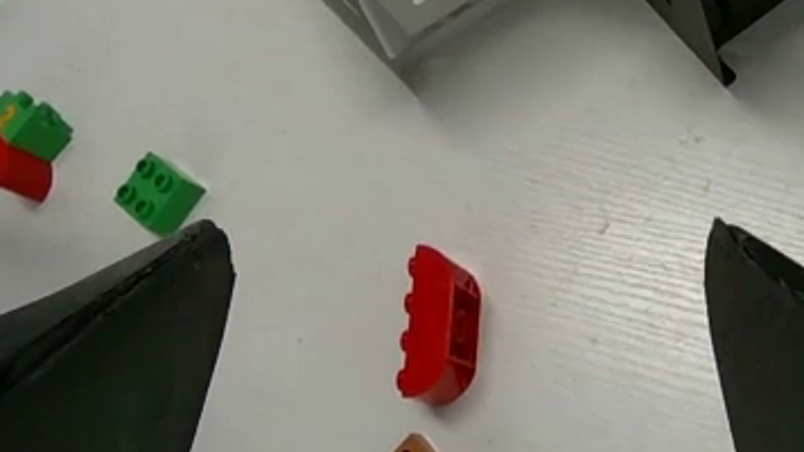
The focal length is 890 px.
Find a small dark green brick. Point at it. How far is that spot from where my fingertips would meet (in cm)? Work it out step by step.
Where the fingertips would meet: pixel (466, 245), depth ≈ 14.9 cm
Small dark green brick: pixel (159, 188), depth ≈ 44.9 cm
Forward = object depth - fingertip depth = 44.9 - 14.9 = 30.0 cm
Right of the fingertips ≈ -16.9 cm
Down from the fingertips ≈ 0.5 cm
Distance = √(forward² + right² + down²) = √(30.0² + (-16.9)² + 0.5²) = 34.4 cm
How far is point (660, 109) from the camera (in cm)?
39.7
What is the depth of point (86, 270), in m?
0.474
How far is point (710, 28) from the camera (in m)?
0.344
